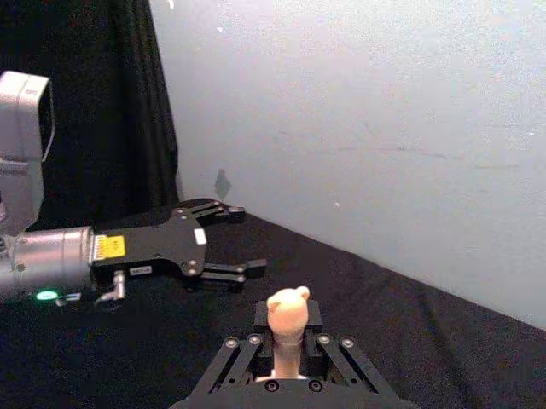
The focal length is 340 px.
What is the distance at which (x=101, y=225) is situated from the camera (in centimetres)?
71.9

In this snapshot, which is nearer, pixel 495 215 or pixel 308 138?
pixel 495 215

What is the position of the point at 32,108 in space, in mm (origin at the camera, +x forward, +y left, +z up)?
(184, 131, 53)

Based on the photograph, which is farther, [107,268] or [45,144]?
[107,268]

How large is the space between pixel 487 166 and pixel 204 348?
37.1 centimetres

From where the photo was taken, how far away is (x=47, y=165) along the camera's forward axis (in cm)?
77.5

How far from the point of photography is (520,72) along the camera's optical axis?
0.33 metres

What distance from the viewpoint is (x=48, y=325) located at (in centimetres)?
40.5

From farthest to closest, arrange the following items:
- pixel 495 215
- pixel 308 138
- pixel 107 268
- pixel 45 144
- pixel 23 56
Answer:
pixel 23 56 > pixel 308 138 > pixel 495 215 > pixel 107 268 > pixel 45 144

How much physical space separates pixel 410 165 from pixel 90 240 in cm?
37.9

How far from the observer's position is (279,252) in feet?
1.83

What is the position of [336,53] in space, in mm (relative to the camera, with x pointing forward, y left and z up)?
(473, -93, 215)

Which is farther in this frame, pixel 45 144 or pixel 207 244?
pixel 207 244

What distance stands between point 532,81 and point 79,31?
853 mm

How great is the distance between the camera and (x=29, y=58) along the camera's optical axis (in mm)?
707

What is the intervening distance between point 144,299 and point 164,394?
0.17m

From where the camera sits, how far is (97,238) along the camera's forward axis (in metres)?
0.29

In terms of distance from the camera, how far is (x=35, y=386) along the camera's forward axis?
1.055 feet

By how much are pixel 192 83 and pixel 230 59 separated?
158 millimetres

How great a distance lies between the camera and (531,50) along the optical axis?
1.042 feet

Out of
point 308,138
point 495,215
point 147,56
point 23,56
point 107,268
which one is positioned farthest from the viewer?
point 147,56

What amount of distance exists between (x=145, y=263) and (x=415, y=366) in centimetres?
27.3

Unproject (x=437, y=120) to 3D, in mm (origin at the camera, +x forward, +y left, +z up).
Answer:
(397, -198, 100)
